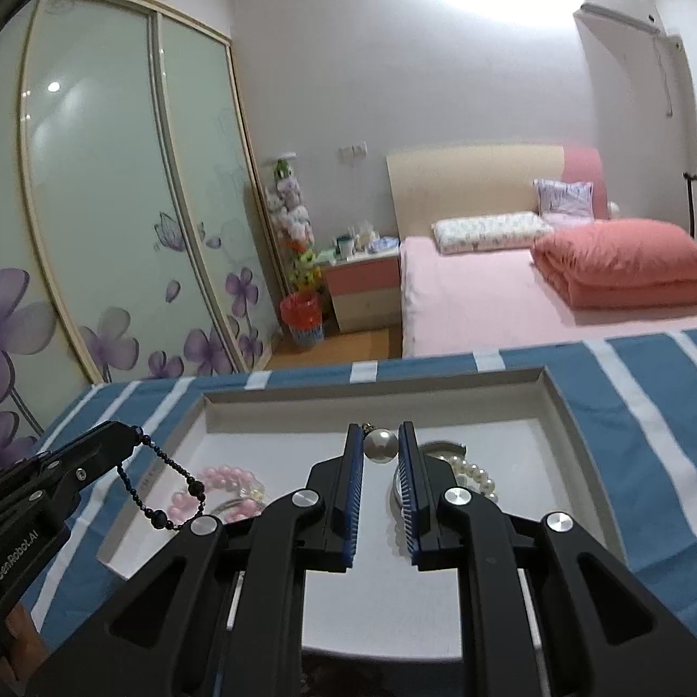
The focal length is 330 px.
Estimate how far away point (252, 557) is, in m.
0.055
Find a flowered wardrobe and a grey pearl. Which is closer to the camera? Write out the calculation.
Flowered wardrobe: pixel (113, 249), depth ≈ 85.5 cm
Grey pearl: pixel (380, 446), depth ≈ 11.8 cm
Comparison: 11.8 < 85.5
Answer: grey pearl
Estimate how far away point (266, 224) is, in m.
2.054
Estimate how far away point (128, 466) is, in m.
0.265
